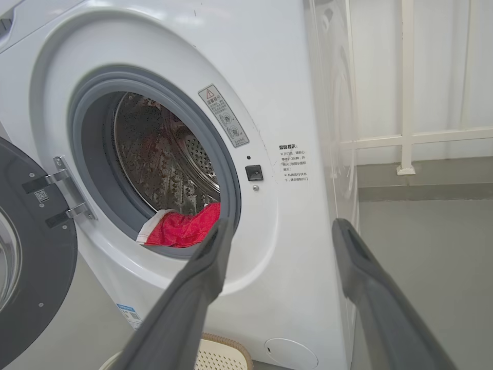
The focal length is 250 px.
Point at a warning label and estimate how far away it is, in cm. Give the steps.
Pixel: (209, 94)
Edge pixels: (205, 87), (243, 144)
Apparent size = √((243 - 205)² + (144 - 87)²) = 69 px
Actual size ≈ 8.5 cm
Depth = focal length · actual size / apparent size = 250 · 8.5 / 69 = 30.8 cm
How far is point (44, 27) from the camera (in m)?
0.32
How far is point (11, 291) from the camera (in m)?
0.41
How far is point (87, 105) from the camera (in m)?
0.38
